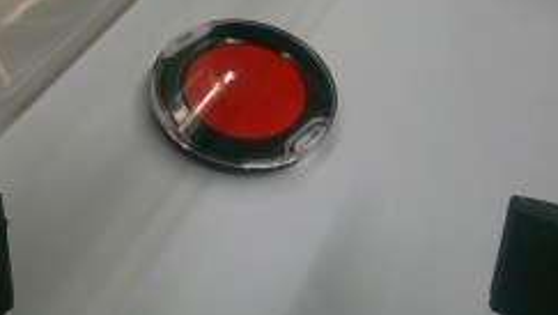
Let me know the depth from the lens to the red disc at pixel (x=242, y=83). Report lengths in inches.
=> About 6.7 in from the camera.
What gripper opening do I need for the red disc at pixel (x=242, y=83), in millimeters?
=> About 41 mm across.
